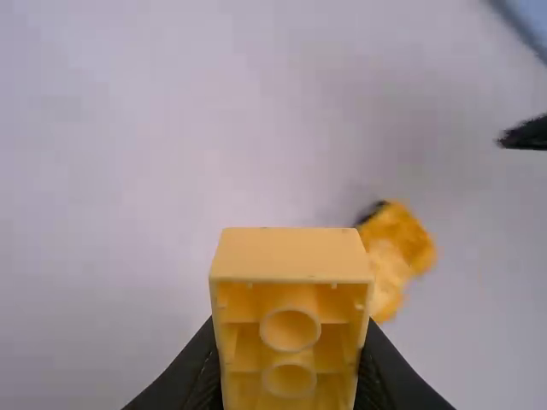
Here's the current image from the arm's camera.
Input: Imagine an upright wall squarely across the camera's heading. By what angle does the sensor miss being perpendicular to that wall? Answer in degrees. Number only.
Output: 23
